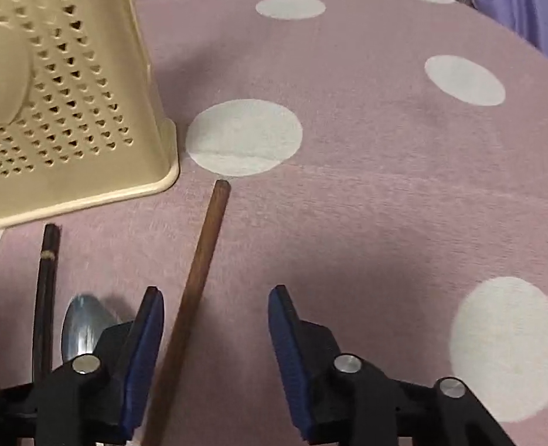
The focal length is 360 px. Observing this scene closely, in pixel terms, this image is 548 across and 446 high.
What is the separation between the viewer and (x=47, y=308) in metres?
0.146

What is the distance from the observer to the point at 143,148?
0.543 feet

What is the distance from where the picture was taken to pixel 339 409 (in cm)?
7.4

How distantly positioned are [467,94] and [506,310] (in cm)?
16.5

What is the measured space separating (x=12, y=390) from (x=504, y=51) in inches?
16.33

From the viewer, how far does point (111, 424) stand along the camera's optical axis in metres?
0.062

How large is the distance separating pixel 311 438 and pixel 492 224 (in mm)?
152

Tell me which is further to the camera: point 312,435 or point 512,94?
point 512,94

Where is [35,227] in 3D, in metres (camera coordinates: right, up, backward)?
(-0.139, -0.004, -0.179)

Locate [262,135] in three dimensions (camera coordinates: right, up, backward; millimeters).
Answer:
(-6, 52, -210)

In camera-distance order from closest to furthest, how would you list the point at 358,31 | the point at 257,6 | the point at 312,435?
the point at 312,435 < the point at 358,31 < the point at 257,6

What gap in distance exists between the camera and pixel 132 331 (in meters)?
0.090

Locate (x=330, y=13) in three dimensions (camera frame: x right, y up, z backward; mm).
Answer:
(63, 201, -308)

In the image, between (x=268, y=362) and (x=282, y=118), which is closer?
(x=268, y=362)

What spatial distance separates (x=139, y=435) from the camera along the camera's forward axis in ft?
0.389

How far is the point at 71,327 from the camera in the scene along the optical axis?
0.412 ft

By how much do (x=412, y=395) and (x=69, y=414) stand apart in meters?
0.079

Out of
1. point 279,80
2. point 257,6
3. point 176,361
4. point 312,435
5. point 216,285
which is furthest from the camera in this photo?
point 257,6

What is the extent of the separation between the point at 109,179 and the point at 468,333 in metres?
0.192

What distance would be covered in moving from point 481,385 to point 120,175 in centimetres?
20.2

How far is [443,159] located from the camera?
0.194 m

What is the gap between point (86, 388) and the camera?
0.067m

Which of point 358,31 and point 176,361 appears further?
point 358,31
